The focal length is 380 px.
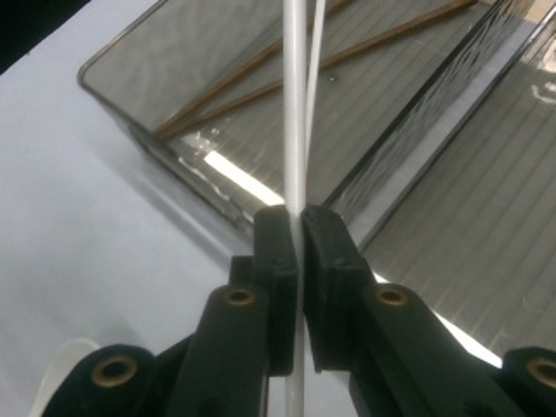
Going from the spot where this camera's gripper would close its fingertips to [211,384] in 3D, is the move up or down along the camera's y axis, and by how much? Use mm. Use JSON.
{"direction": "down", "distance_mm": 16}

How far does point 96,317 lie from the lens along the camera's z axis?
0.732 feet

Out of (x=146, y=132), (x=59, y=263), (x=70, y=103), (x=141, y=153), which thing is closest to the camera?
(x=146, y=132)

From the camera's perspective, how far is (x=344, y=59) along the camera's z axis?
27.4 centimetres

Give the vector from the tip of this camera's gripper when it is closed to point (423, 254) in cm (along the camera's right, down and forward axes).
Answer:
(7.8, 1.9, 10.4)

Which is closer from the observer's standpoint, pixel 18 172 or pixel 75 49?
pixel 18 172

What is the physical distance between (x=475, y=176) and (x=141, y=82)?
213 millimetres

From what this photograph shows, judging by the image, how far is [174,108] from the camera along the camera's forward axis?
27.0 cm

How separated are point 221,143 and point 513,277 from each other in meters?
0.19

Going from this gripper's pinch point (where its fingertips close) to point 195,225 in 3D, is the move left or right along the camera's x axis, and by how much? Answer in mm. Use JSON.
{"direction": "left", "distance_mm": 56}

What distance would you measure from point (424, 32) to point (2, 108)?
1.099ft

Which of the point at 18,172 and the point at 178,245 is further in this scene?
the point at 18,172

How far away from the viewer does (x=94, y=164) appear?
0.27 m

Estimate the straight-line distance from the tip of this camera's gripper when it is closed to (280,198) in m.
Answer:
0.13

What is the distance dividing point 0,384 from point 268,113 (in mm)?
237

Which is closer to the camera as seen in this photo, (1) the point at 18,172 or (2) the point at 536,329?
(2) the point at 536,329

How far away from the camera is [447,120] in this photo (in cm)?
24.7

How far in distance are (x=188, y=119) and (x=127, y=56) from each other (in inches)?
2.43

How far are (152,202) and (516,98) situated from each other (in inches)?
9.71

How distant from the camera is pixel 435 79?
17.1 cm

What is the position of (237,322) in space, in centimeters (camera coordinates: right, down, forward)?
(-0.7, 1.8, 6.0)

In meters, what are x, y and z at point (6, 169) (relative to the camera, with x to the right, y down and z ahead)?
(-0.204, -0.029, 0.272)

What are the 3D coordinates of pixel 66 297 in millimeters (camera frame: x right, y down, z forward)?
(-133, 56, 230)

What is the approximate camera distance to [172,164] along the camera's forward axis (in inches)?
6.99

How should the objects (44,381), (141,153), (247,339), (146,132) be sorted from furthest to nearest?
(141,153) → (44,381) → (146,132) → (247,339)

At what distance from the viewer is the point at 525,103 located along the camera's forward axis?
24.6cm

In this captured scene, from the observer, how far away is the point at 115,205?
0.25 metres
